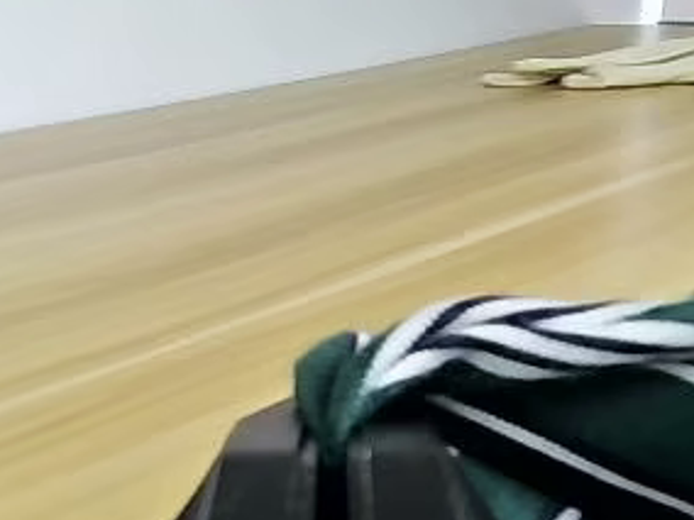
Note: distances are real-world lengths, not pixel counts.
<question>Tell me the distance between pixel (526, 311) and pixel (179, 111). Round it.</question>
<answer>~25 inches.</answer>
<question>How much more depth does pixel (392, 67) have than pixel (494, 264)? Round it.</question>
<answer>~19 inches.</answer>
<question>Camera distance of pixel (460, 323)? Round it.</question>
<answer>~3 inches.</answer>
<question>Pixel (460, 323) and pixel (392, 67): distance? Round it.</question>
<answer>~30 inches.</answer>
